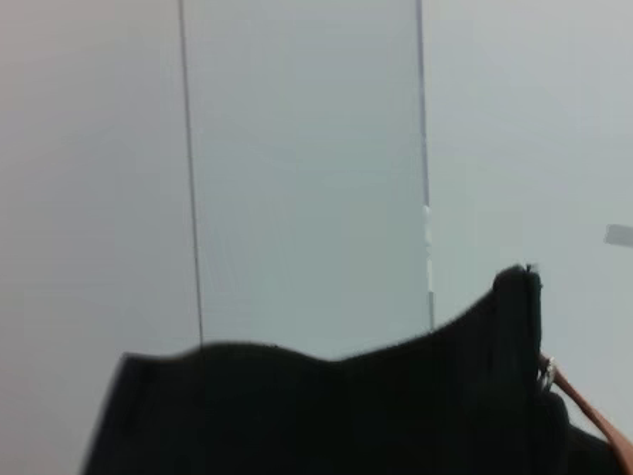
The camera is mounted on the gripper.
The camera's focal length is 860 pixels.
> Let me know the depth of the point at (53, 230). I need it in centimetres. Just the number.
50.0
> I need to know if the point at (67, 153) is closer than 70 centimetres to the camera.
yes
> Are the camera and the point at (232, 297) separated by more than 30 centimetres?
yes
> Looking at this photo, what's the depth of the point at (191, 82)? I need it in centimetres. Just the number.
61.4
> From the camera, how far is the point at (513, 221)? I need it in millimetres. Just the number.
930
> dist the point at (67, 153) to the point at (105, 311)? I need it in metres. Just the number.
0.099
